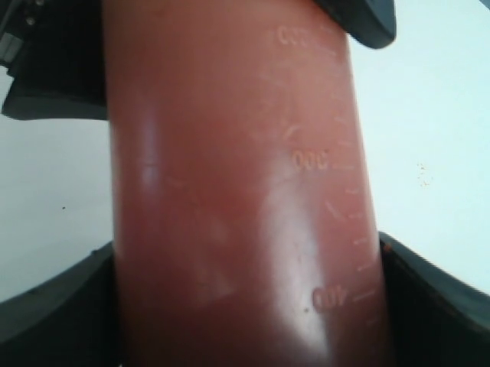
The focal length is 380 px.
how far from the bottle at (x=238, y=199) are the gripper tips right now 0.055 metres
